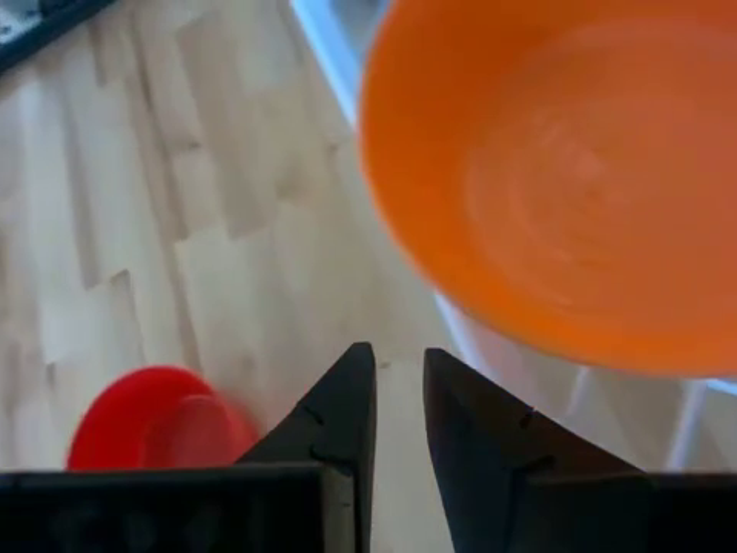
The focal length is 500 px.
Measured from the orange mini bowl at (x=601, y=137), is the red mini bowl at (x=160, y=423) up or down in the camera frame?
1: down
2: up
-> 1
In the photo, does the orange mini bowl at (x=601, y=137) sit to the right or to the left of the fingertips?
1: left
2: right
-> 2
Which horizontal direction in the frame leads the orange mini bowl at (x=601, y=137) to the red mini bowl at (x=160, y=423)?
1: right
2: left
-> 2
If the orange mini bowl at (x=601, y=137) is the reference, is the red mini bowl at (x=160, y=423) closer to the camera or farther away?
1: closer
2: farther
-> 2
